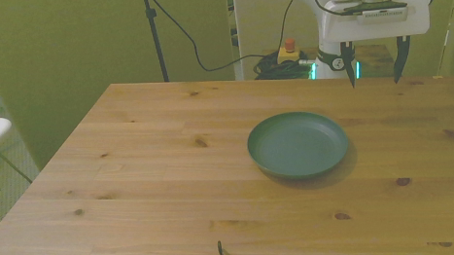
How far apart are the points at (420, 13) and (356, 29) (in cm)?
11.8
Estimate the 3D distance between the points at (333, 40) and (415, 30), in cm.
15.1
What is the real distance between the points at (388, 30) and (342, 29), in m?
0.085
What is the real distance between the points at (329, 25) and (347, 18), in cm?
3.6
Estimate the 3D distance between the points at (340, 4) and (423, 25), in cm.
16.1
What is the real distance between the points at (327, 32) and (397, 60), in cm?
15.2
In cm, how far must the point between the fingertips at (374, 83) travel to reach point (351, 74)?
5.7
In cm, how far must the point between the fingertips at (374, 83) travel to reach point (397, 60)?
6.3
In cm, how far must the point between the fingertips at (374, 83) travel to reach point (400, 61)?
6.5
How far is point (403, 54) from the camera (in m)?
0.725
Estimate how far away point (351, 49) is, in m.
0.723
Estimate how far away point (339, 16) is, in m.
0.691
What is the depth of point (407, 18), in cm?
68.8
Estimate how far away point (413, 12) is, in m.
0.686
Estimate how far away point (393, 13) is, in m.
0.687
